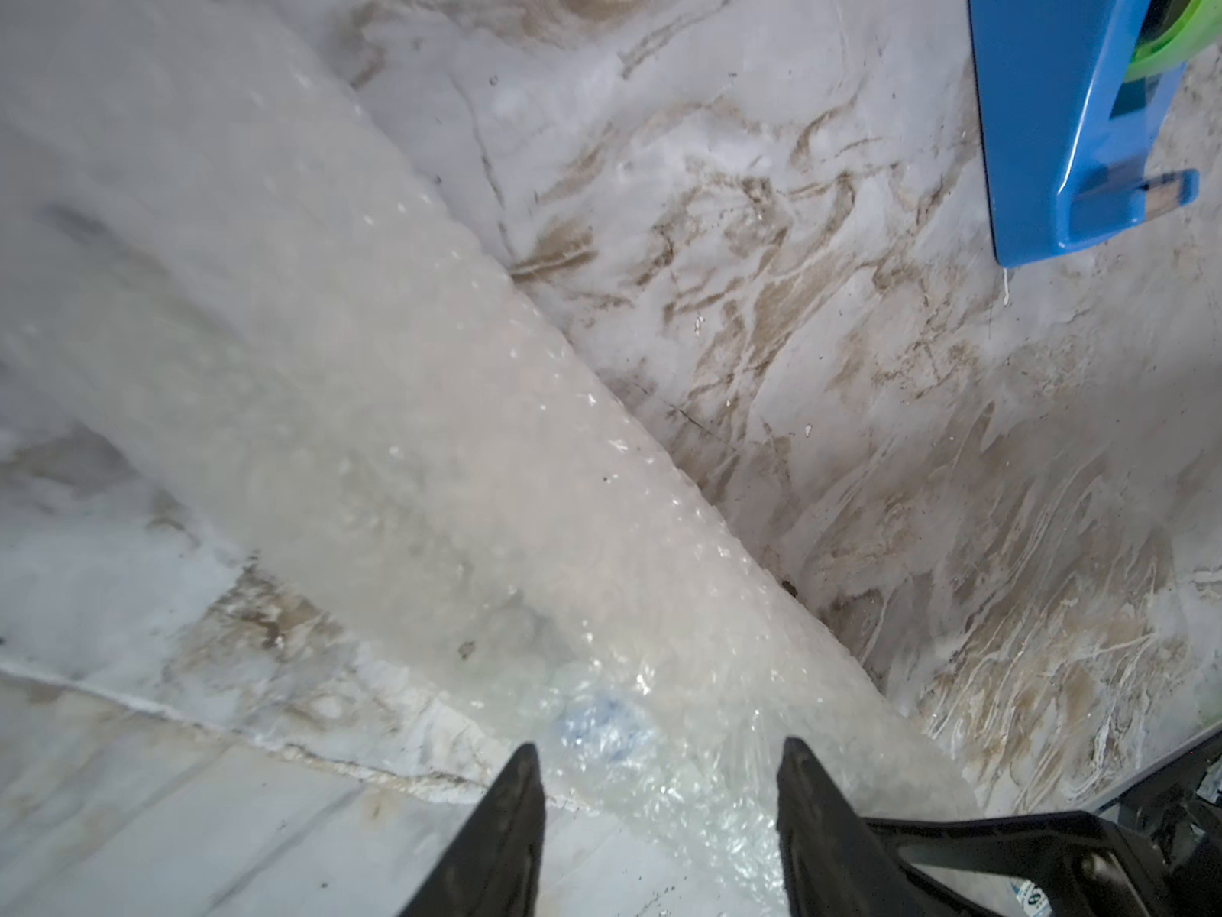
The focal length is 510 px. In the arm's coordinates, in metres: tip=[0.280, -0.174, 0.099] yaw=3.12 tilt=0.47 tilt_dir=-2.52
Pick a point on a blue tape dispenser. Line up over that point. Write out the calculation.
Blue tape dispenser: at (1068, 134)
Where the gripper would land: (611, 679)
Gap right in the image ≈ 0.174 m
Gap up in the image ≈ 0.141 m
Image right, in the arm's axes = (cos(yaw), sin(yaw)) = (cos(3.12), sin(3.12)) = (-1.000, 0.022)
Image up, in the arm's axes = (-sin(yaw), cos(yaw)) = (-0.022, -1.000)
Move = gap right × image right + gap up × image up = 0.174 × (-1.000, 0.022) + 0.141 × (-0.022, -1.000) = (-0.177, -0.137) m
Target = tip + move = (0.280, -0.174) + (-0.177, -0.137) = (0.103, -0.311) m
Length of the move = √((-0.177)² + (-0.137)²) = 0.224 m
Lined up before the move (within 0.02 m)? 0.224 ≥ 0.02, so no
